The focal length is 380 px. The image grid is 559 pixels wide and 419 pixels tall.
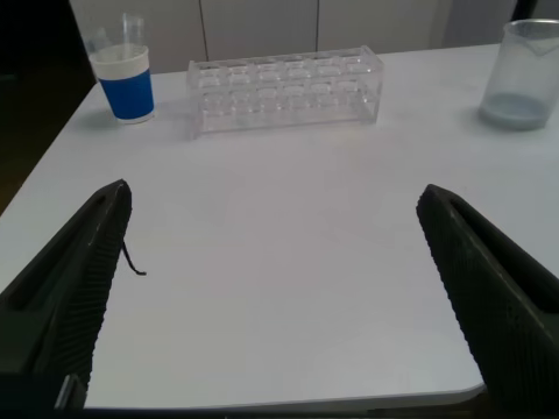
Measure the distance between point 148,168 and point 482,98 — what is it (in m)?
0.423

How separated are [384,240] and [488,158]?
183 mm

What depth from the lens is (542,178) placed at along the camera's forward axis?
1.331 ft

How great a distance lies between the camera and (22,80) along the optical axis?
257.7 cm

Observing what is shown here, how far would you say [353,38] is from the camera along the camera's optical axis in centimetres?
128.8

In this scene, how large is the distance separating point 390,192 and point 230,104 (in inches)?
8.86

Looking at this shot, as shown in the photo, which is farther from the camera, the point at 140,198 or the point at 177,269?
the point at 140,198

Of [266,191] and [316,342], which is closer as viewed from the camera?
[316,342]

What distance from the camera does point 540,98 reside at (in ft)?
1.479

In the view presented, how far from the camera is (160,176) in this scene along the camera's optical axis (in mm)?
419

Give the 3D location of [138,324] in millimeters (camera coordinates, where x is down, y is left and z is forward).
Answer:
(87, 108, 276)

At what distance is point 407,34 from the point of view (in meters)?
1.166

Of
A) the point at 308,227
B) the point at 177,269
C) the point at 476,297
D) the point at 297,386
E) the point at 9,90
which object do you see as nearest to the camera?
the point at 476,297

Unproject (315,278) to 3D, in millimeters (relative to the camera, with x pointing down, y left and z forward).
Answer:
(56, -28, 310)

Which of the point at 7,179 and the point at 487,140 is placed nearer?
the point at 487,140

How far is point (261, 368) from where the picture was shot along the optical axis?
253 mm

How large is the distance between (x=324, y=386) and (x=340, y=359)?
2.3 cm

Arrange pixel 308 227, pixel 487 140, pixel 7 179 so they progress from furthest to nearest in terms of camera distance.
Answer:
pixel 7 179
pixel 487 140
pixel 308 227

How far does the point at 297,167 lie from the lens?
42.6 centimetres

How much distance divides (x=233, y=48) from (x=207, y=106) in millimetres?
974

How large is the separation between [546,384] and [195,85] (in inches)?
18.04

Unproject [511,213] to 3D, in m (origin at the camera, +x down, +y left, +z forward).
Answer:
(0.004, -0.211, 0.366)

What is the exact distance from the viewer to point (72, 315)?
75 millimetres
